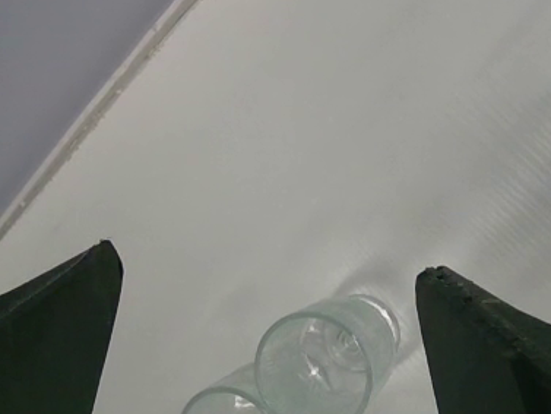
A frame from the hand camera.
Does the surface at column 206, row 179 fall at a range of less than 100 centimetres from the camera? Write 1 for yes and 0 for no.
Answer:
1
distance from camera to the surface at column 538, row 231? No need to be exact.
Answer:
Close to 37 centimetres.
Depth estimate for the surface at column 393, row 288, please. No need to be exact.
Answer:
About 41 centimetres from the camera.
